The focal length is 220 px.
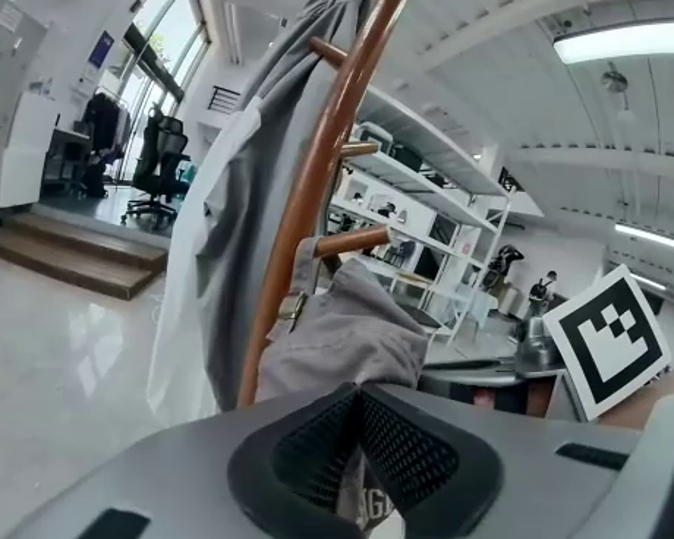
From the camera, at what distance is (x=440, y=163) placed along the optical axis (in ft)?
6.577

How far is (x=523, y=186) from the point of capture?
2886 millimetres

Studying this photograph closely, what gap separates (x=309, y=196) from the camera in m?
0.198

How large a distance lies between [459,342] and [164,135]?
4.330 m

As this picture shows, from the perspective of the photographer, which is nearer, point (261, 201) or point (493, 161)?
point (261, 201)

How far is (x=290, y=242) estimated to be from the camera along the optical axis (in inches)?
8.00

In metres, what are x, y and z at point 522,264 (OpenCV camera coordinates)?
(4.352, -0.132, 4.228)

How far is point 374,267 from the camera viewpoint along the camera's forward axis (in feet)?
5.697

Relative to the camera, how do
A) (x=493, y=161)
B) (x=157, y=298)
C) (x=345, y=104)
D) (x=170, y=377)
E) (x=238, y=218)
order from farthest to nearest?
(x=493, y=161), (x=157, y=298), (x=170, y=377), (x=238, y=218), (x=345, y=104)

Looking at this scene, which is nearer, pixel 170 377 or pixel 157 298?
pixel 170 377

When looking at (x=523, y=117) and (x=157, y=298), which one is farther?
(x=523, y=117)

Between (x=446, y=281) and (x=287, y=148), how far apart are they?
2.968 m

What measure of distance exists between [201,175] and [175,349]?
235 mm

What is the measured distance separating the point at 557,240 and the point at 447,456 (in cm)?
598.8

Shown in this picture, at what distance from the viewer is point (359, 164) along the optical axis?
1.830 metres

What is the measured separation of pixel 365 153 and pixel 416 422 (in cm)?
27.0

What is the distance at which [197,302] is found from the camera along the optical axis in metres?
0.241

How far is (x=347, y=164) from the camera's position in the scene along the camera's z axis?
1.961 meters

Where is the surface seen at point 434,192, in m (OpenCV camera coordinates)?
(0.823, -0.662, 1.725)

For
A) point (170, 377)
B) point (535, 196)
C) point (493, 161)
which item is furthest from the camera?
point (535, 196)

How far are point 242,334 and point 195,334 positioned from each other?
6.7 cm

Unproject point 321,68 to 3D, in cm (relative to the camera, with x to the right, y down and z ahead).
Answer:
(-2.2, -23.7, 20.8)

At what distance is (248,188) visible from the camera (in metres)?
0.222
